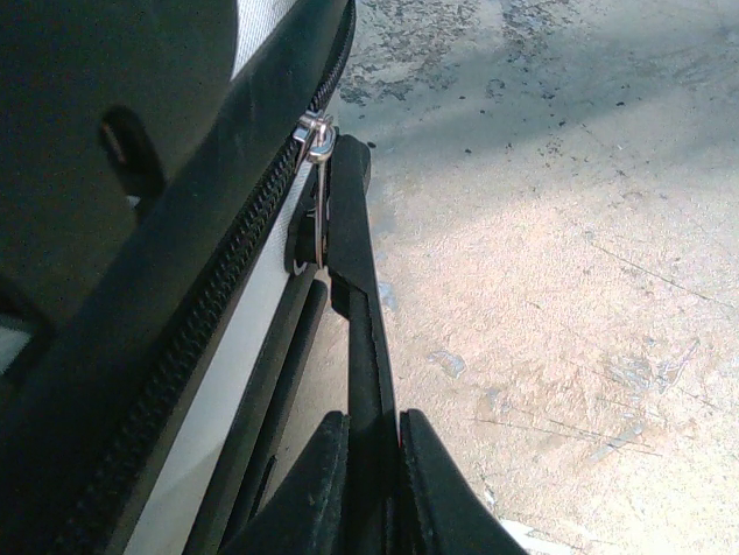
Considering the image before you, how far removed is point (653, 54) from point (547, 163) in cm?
14.3

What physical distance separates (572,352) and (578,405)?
0.070ft

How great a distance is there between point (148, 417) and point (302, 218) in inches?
2.73

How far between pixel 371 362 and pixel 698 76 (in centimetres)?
31.9

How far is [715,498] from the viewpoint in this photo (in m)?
0.150

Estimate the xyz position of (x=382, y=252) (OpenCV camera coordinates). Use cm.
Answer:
(0.6, -1.1, 20.8)

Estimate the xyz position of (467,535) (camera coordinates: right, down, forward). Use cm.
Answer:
(1.1, 3.0, 5.2)

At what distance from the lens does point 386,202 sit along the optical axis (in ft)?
0.739

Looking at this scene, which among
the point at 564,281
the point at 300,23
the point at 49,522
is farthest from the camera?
the point at 564,281

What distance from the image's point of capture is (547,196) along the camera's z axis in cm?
22.8

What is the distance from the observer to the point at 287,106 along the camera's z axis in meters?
0.106

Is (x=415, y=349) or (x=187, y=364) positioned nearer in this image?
(x=187, y=364)

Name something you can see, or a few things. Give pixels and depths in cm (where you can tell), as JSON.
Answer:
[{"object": "luggage", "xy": [103, 231], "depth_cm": 6.1}, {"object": "metal ring", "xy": [317, 138]}]

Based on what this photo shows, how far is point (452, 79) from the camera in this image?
28.3 centimetres

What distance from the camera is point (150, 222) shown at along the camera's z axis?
0.226 feet

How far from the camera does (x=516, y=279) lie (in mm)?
200

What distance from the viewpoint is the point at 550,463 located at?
0.157 metres

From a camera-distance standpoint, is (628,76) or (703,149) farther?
(628,76)
